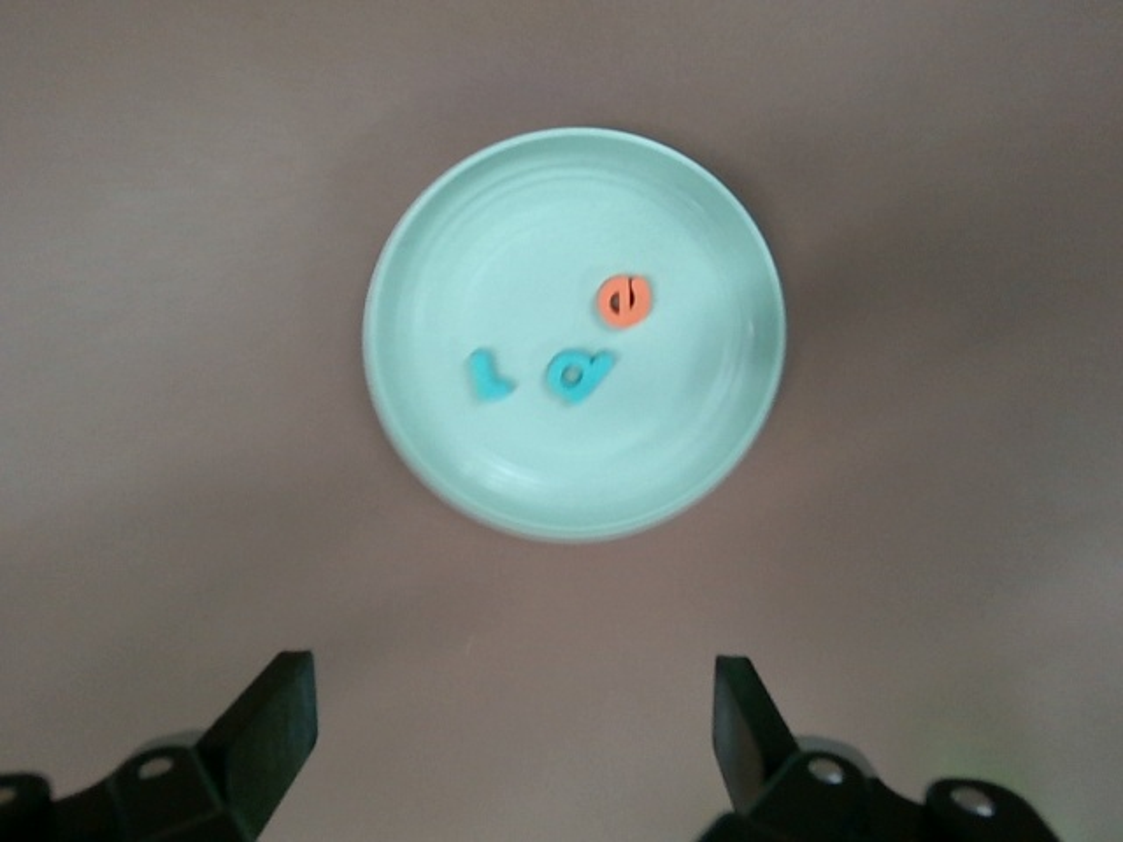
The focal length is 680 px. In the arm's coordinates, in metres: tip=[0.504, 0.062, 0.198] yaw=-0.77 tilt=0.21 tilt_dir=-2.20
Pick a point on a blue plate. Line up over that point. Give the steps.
Blue plate: at (564, 425)
Spot straight below the gripper: (529, 413)
Error right in the image ≈ 0.018 m
Error up in the image ≈ -0.007 m
Image right, in the arm's axes = (cos(yaw), sin(yaw)) = (cos(-0.77), sin(-0.77)) = (0.718, -0.696)
Image up, in the arm's axes = (-sin(yaw), cos(yaw)) = (0.696, 0.718)
Move = error right · image right + error up · image up = 0.018 · (0.718, -0.696) + (-0.007) · (0.696, 0.718) = (0.008, -0.018) m
New position = tip + move = (0.504, 0.062) + (0.008, -0.018) = (0.512, 0.044) m
Distance to move = √(0.008² + (-0.018)²) = 0.01970 m
Lined up before moving (within 0.02 m)? 0.01970 < 0.02, so yes
